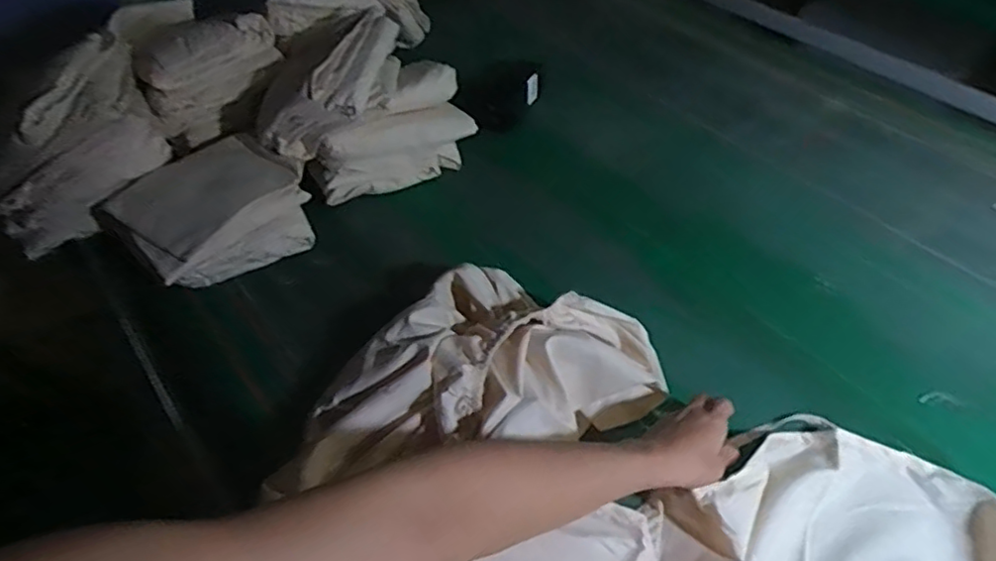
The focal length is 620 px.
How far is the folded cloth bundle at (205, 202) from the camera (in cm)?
90.2
